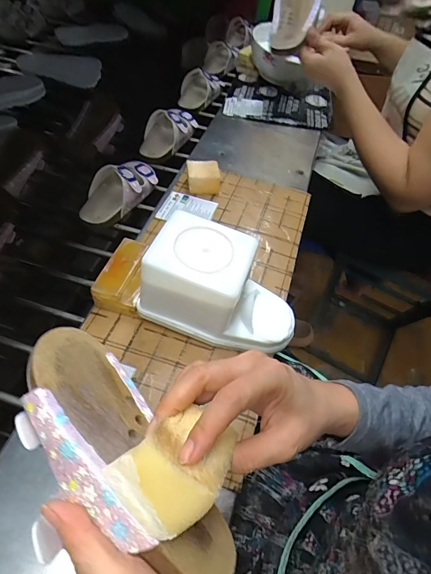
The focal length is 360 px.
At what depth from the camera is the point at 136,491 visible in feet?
0.67

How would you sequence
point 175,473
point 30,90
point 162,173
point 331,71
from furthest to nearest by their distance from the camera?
1. point 30,90
2. point 162,173
3. point 331,71
4. point 175,473

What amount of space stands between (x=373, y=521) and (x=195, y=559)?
104 millimetres

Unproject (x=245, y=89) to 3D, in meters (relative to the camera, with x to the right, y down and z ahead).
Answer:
(0.072, -0.485, 0.889)

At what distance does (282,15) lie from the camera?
640 mm

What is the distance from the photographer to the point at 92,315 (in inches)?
18.17

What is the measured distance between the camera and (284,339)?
0.43 metres

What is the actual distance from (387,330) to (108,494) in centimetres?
148.5

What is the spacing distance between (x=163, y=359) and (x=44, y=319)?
0.21 metres

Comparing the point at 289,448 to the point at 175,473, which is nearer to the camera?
the point at 175,473

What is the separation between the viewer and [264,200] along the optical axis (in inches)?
24.82

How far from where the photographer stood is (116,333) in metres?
0.45

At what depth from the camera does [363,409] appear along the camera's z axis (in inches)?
11.07

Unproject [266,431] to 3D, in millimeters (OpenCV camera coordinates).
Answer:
(34, 95, 238)

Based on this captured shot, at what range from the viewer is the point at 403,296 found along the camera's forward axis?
106.5cm

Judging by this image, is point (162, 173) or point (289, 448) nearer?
point (289, 448)

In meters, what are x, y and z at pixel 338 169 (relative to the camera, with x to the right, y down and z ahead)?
(0.285, -0.274, 0.842)

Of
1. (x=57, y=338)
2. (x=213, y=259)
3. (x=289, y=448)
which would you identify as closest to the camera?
(x=289, y=448)

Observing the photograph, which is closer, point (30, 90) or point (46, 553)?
point (46, 553)

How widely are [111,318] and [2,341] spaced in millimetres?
156

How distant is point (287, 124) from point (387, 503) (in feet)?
2.55

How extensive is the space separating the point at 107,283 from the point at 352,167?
64.7 centimetres

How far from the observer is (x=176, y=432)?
0.21 m
